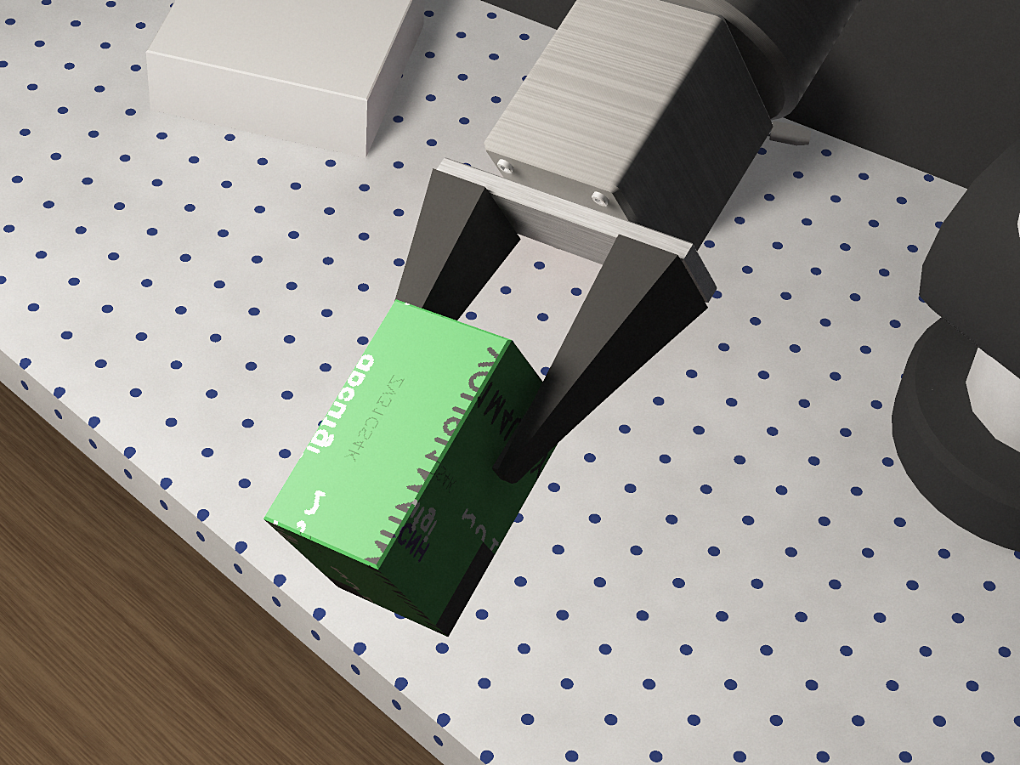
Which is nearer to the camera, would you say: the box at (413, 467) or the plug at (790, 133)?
the box
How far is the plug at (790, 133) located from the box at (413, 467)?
56.8 cm
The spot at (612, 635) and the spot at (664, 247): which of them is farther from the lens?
the spot at (612, 635)
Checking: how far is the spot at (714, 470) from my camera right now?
93.7 cm
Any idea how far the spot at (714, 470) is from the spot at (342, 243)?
21.6 cm
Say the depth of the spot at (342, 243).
101.2 cm
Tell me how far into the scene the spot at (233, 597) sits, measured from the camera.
169.8 cm
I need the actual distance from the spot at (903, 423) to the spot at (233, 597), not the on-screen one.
87.5 cm
